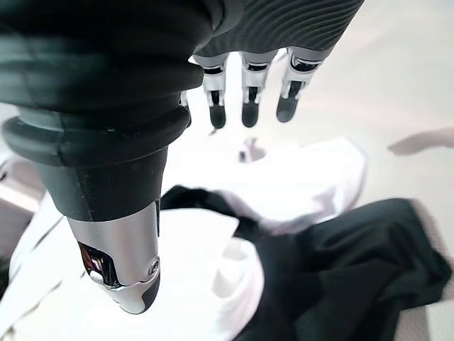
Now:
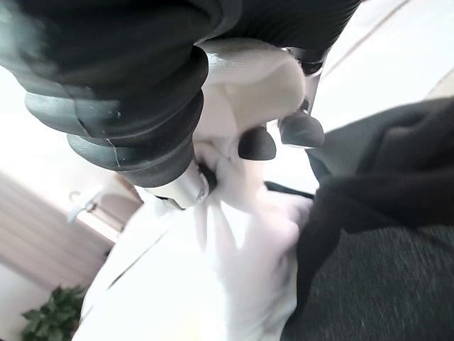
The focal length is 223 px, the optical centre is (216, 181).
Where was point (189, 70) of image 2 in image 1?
on the gripper
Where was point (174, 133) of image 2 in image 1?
on the gripper
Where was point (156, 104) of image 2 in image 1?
on the gripper
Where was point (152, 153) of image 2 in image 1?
on the gripper
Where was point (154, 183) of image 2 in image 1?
on the gripper
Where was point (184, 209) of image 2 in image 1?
on the gripper
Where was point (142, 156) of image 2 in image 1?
on the gripper
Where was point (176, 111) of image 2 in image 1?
on the gripper
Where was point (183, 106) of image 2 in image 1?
on the gripper
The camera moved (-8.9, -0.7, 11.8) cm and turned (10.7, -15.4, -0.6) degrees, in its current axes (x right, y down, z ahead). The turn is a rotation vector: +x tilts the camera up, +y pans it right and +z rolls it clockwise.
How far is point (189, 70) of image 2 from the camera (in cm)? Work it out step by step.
Match in image 1: it moves with the camera, so can't triangulate
Estimated depth: about 6.2 cm
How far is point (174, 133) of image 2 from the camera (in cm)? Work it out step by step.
Match in image 1: it moves with the camera, so can't triangulate
Estimated depth: about 6.7 cm
